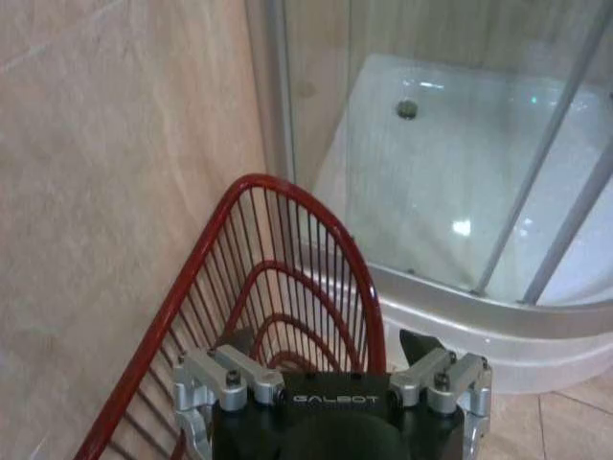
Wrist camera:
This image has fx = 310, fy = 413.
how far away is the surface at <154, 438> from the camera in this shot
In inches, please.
13.0
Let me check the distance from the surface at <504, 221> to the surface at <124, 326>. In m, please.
0.507
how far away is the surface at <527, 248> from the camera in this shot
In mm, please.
476
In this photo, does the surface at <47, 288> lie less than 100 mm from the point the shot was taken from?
no
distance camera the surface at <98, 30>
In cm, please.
20.2
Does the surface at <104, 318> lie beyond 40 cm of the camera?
no
